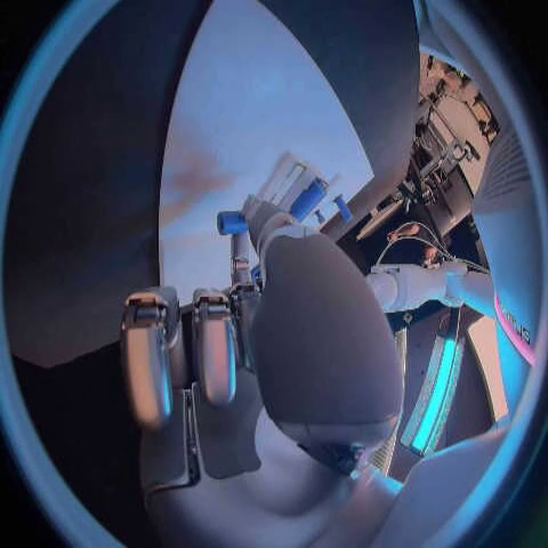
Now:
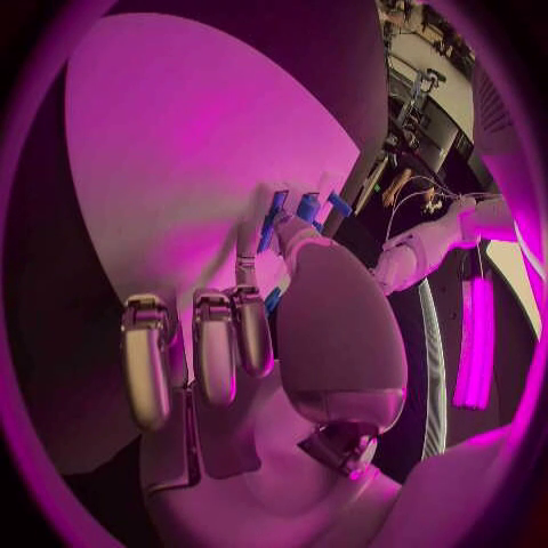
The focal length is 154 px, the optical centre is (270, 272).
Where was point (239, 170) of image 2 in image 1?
[277, 135]
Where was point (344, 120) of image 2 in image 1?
[365, 140]
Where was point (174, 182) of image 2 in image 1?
[237, 117]
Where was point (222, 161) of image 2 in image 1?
[269, 122]
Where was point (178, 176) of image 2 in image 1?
[241, 115]
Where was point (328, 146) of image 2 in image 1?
[346, 154]
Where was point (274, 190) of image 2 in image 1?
[296, 161]
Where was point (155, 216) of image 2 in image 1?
[216, 131]
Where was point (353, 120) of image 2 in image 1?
[373, 144]
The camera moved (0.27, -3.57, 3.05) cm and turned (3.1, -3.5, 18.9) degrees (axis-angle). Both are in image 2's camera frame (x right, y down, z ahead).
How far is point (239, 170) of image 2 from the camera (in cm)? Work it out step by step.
In image 1: (277, 135)
Lens distortion: too large to triangulate
Depth ~ 8.9 cm
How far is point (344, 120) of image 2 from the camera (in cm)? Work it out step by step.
In image 1: (365, 140)
Lens distortion: too large to triangulate
Depth ~ 14.3 cm
